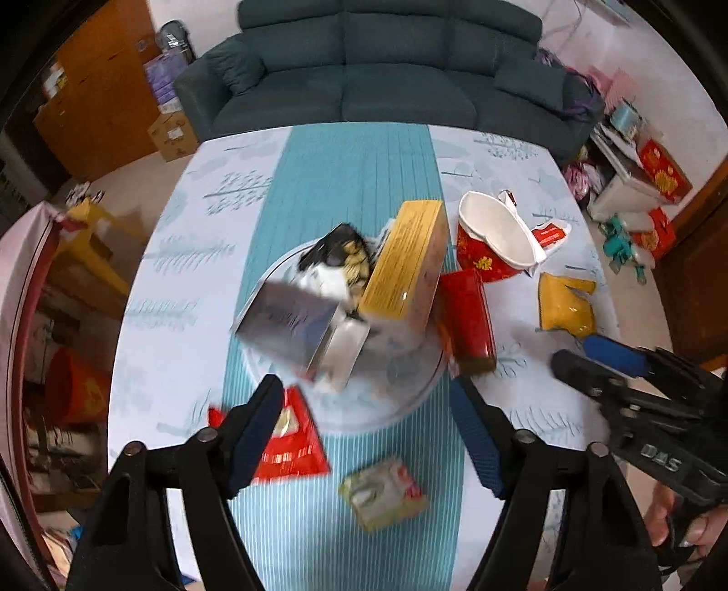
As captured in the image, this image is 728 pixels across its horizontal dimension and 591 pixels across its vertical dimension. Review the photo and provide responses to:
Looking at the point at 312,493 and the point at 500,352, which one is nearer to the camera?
the point at 312,493

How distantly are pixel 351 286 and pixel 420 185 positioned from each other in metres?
0.19

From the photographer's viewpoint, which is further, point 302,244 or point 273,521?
point 302,244

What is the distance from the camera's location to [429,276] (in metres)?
0.23

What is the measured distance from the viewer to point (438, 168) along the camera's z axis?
0.35 metres

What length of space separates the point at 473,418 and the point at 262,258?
0.895 feet

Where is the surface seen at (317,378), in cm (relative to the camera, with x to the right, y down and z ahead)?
(-3.4, 5.5, 20.8)

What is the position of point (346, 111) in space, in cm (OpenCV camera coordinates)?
(-6.5, -80.4, 94.4)

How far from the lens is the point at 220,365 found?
0.823 ft

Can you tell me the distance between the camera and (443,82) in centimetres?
101.1

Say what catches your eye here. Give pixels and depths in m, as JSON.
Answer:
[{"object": "red box", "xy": [467, 314], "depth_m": 0.226}, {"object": "yellow carton", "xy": [405, 264], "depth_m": 0.218}, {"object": "black wrapper", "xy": [339, 248], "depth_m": 0.228}, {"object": "round plate", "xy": [410, 391], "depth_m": 0.242}, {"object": "silver box", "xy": [296, 332], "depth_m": 0.216}, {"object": "red snack packet", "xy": [291, 441], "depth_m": 0.216}]

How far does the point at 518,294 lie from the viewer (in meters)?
0.28

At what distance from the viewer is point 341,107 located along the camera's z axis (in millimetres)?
949

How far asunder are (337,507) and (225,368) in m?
0.17

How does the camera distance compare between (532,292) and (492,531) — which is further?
(532,292)

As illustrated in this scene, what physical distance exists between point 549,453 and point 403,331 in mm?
153

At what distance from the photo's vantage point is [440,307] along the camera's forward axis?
246mm

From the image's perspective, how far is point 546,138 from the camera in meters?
0.95
